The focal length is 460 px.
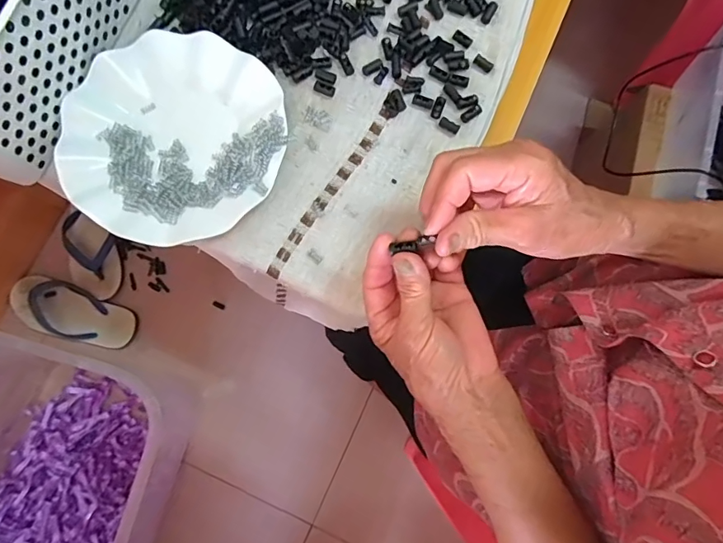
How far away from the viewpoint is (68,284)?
2.758 ft

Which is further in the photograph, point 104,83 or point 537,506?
point 104,83

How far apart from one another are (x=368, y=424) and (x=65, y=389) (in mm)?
547

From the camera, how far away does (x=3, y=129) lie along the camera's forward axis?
0.340m

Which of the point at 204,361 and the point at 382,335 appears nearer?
the point at 382,335

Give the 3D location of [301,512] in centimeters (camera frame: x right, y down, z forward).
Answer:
(-10.5, 42.0, 80.9)

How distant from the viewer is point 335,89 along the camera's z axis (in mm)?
413

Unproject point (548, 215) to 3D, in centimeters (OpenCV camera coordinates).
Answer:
(11.5, -3.4, 28.5)

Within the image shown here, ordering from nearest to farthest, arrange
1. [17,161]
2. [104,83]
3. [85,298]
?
[17,161]
[104,83]
[85,298]

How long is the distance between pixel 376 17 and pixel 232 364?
2.180ft

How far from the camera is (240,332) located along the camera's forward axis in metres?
0.887

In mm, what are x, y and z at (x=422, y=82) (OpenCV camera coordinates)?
(55, -170, 415)

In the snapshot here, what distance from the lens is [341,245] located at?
1.290 feet

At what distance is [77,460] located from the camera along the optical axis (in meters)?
0.777

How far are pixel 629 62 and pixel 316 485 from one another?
1003 millimetres

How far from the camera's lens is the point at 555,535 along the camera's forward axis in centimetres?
30.4

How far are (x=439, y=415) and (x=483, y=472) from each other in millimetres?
48

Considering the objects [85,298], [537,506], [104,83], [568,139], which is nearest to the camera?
[537,506]

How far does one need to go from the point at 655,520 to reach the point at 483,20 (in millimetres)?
408

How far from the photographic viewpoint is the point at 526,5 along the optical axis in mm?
434

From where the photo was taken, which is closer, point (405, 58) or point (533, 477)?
point (533, 477)

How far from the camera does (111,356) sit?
83.8cm

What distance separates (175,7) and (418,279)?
332 mm
